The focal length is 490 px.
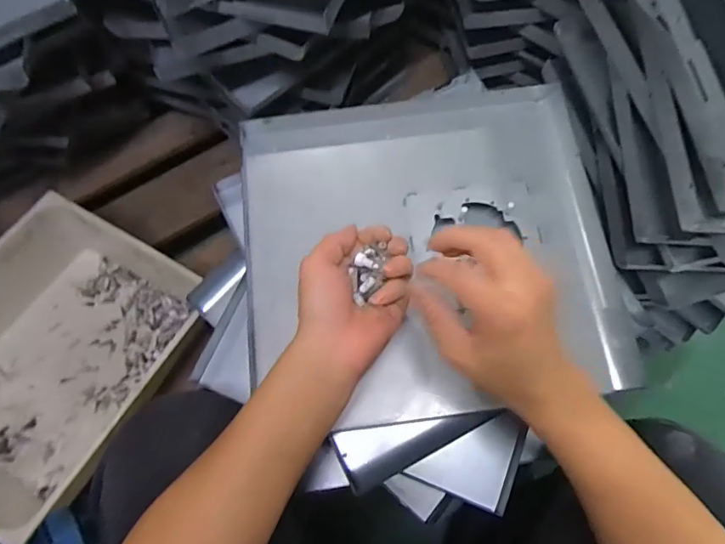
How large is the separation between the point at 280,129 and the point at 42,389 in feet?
1.71

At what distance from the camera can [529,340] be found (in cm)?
31.3

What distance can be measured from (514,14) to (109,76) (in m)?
0.58

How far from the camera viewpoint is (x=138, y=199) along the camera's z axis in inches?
32.56

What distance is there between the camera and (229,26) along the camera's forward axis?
579 mm

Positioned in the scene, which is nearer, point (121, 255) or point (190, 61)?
point (190, 61)

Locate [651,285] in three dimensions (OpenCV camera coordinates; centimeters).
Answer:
(32.7, 1.5, 53.8)

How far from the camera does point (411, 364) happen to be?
1.506 ft

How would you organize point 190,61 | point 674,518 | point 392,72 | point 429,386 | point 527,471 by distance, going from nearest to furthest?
point 674,518
point 429,386
point 527,471
point 190,61
point 392,72

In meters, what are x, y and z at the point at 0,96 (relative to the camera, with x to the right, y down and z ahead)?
(-0.454, -0.221, 0.631)

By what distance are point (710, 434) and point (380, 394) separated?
654mm

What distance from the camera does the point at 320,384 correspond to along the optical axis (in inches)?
14.09

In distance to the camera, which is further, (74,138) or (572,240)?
(74,138)

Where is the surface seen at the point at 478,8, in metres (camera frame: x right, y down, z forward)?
(0.172, -0.387, 0.709)

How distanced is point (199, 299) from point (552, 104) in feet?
1.45

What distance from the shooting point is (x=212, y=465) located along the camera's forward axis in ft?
1.16

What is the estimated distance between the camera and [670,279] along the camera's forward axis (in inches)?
20.85

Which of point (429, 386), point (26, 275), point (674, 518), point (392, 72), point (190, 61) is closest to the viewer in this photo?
point (674, 518)

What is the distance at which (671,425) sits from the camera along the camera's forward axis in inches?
15.75

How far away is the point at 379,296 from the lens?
1.256ft

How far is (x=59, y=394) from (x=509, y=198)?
65.8 cm

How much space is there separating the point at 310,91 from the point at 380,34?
13.3cm

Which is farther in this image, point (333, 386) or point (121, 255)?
point (121, 255)
